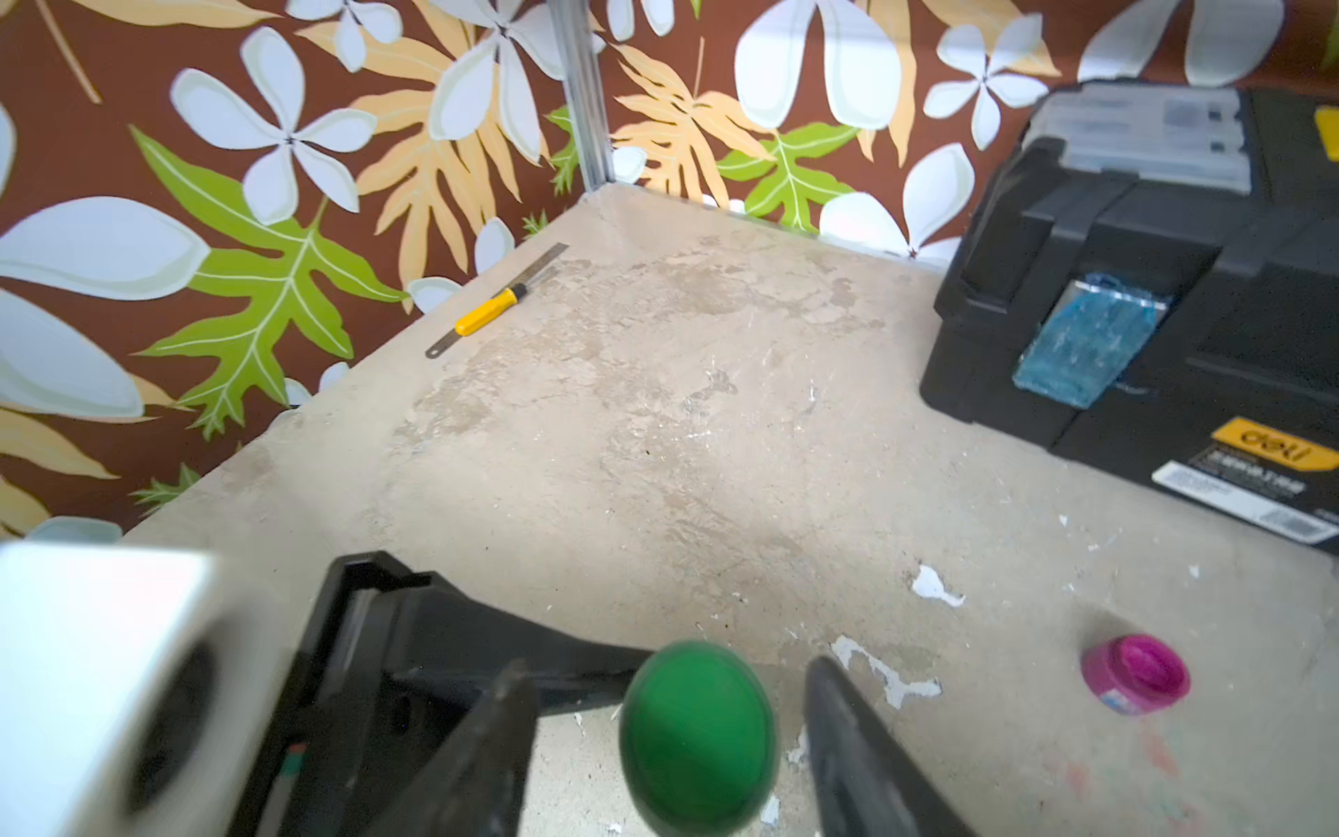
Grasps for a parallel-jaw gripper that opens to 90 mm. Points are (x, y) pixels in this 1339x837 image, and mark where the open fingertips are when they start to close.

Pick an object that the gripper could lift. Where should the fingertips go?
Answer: [[1082, 626], [1167, 734]]

